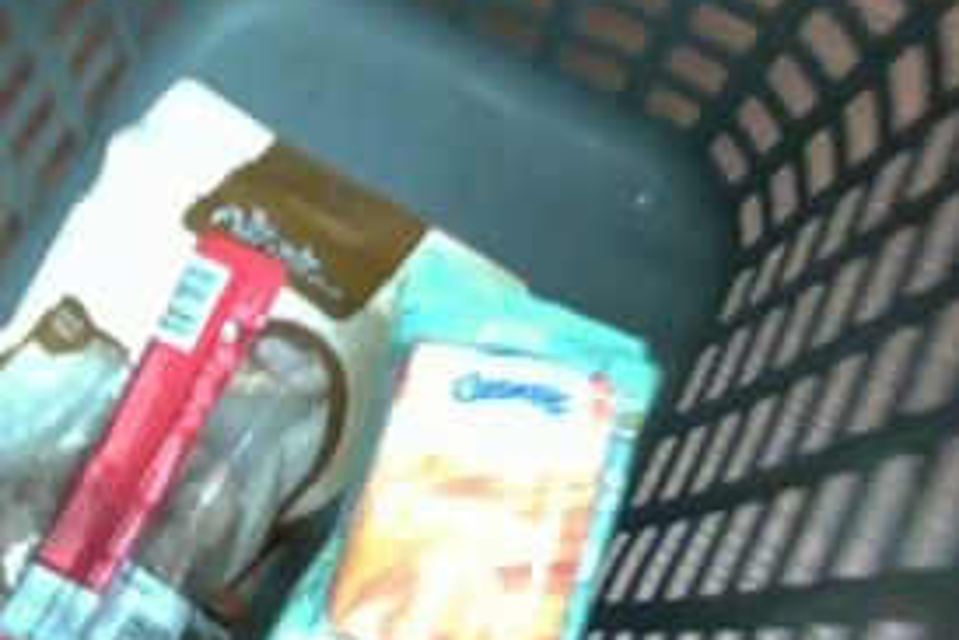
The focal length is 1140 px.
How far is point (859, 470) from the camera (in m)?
0.233
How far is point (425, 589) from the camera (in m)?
0.265
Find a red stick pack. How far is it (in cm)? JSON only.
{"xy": [131, 470], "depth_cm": 36.4}
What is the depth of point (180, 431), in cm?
36.8
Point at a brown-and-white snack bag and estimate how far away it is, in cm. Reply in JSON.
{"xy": [330, 232], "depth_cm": 40.9}
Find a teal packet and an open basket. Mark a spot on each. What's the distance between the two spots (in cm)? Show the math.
Teal packet: pixel (488, 515), depth ≈ 26.5 cm
Open basket: pixel (939, 141), depth ≈ 28.5 cm
Gap in the image plane ≈ 14.9 cm
Depth gap = 28.5 − 26.5 = 2.0 cm
Total distance = √(gap in the image plane² + depth gap²) = √(14.9² + 2.0²) = 15.0 cm
